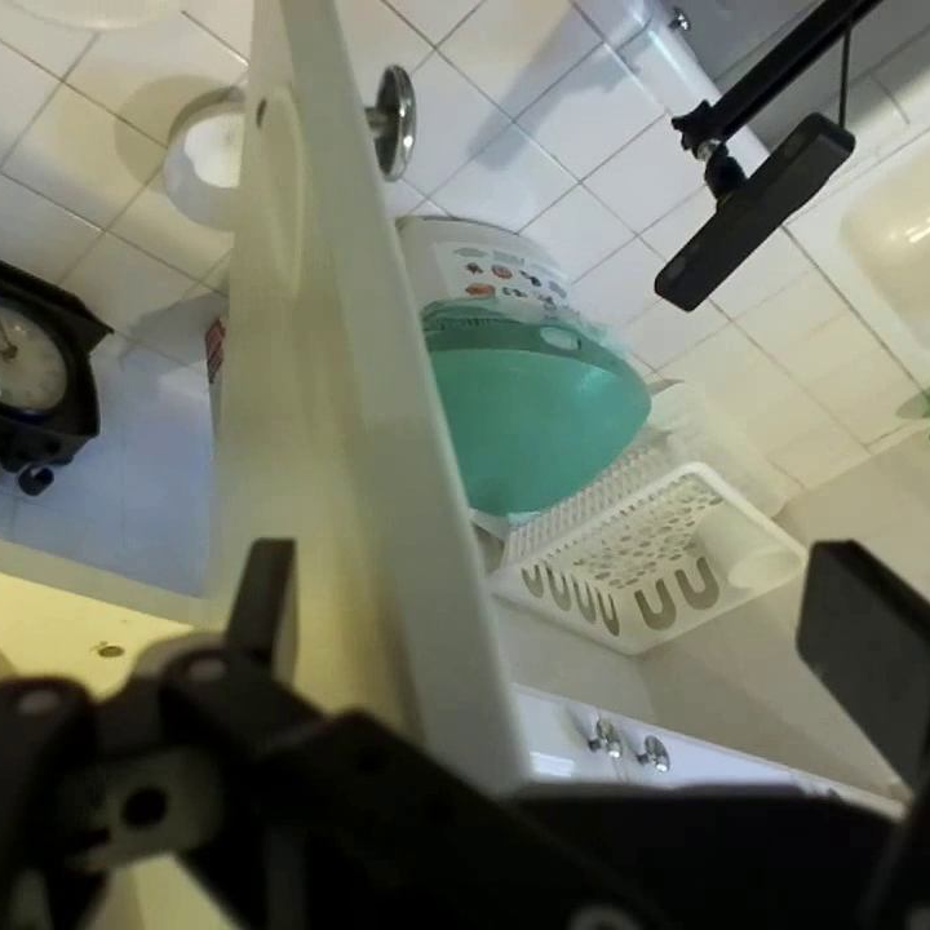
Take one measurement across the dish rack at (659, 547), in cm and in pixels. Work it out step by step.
Physical span ≈ 39.4 cm
Edge pixels: (571, 628), (759, 455)
Span in pixels = √((759 − 571)² + (628 − 455)²) = 255 px
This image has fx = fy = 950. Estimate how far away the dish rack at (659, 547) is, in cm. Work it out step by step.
Distance from the camera = focal length × physical span / span in pixels = 950 × 39.4 / 255 = 146.8 cm
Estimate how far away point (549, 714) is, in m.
0.704
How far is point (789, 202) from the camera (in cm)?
70.5
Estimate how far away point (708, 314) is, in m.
1.162
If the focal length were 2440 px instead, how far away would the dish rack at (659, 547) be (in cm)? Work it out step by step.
Distance from the camera = focal length × physical span / span in pixels = 2440 × 39.4 / 255 = 377.0 cm
